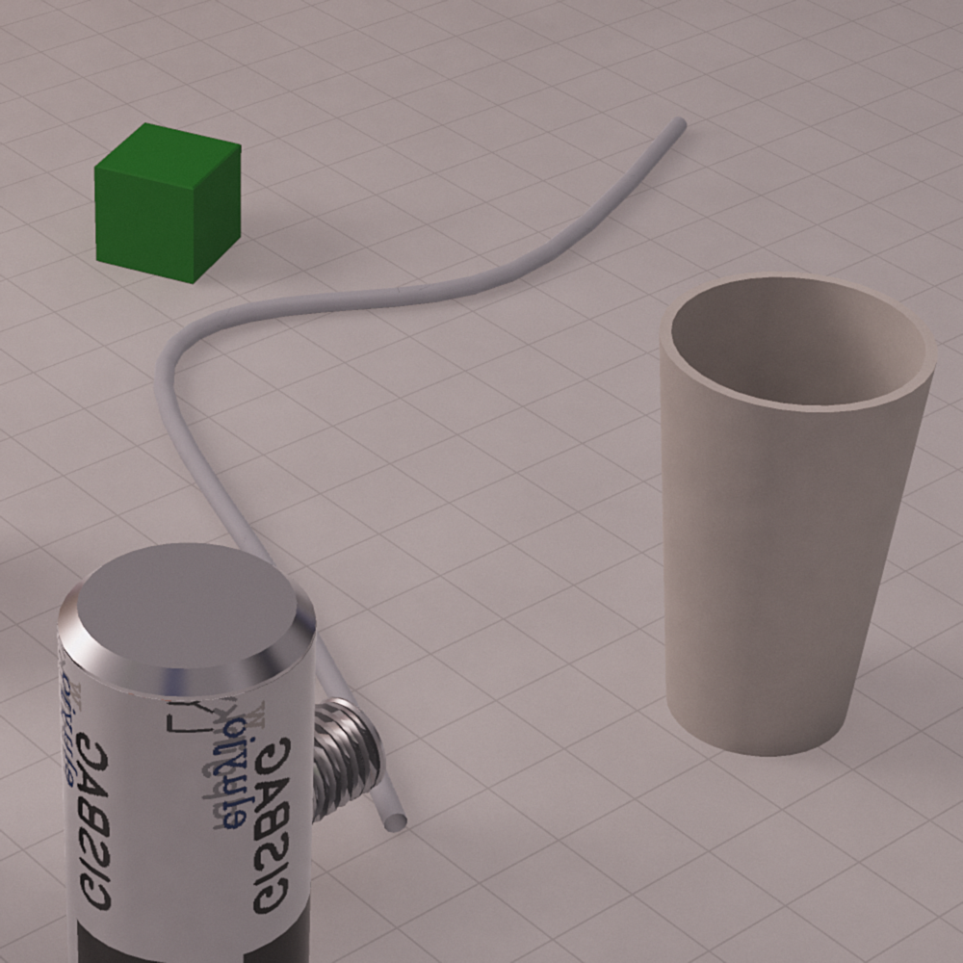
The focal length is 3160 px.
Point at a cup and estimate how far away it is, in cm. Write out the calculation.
Location: (780, 496)
Edge pixels: (797, 273), (805, 751)
Size in pixels = sqrt((805 - 797)^2 + (751 - 273)^2) = 478 px
Physical size ≈ 12.6 cm
Distance = focal length * physical size / size in pixels = 3160 * 12.6 / 478 = 83.3 cm
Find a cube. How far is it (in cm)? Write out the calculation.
Location: (168, 202)
Edge pixels: (150, 273), (183, 131)
Size in pixels = sqrt((183 - 150)^2 + (273 - 131)^2) = 146 px
Physical size ≈ 4.9 cm
Distance = focal length * physical size / size in pixels = 3160 * 4.9 / 146 = 106.1 cm
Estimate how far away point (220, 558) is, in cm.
66.3
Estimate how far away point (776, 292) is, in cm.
82.2
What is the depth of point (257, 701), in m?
0.636
